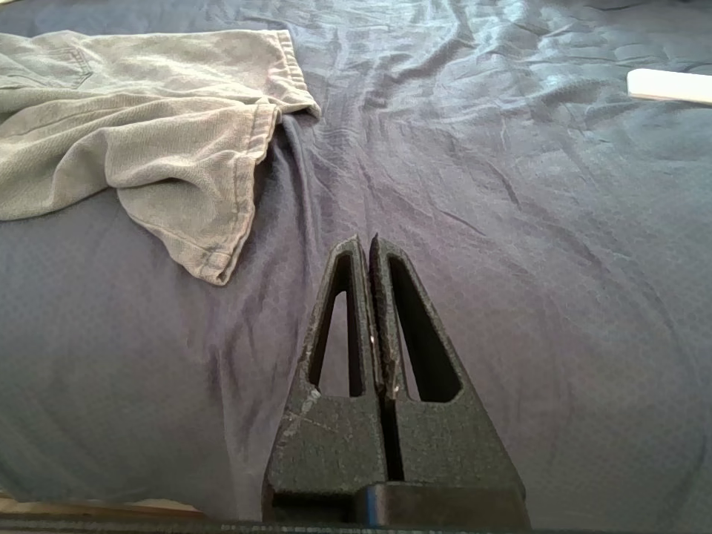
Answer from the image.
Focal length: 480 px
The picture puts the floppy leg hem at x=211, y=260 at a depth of 359 millimeters.
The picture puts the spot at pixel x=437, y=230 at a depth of 394 millimeters.
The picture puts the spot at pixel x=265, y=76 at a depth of 581 millimeters.
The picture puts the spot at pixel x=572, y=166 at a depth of 447 millimeters.
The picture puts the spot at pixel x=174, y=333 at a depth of 345 millimeters.
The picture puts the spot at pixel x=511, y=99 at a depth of 537 millimeters.
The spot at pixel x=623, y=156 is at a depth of 456 millimeters.
